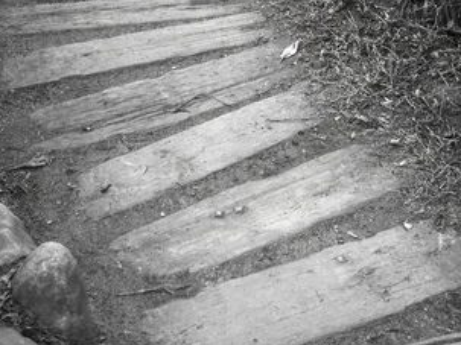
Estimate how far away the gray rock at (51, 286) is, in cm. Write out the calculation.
Endpoints: (55, 241), (55, 339)
True span ≈ 29.6 cm
Span in the image = 339 − 241 = 98 px
Focal length ≈ 890 px
Distance = focal length × true span ÷ span in the image = 890 × 29.6 ÷ 98 = 268.8 cm
